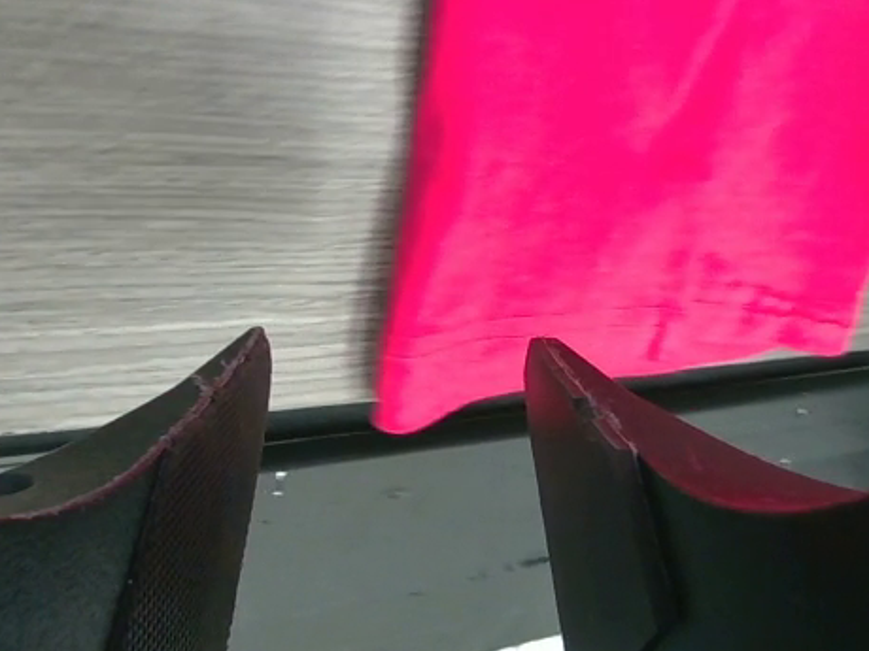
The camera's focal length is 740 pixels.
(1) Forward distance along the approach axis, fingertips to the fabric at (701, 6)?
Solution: Approximately 4 inches
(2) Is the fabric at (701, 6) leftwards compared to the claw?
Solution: No
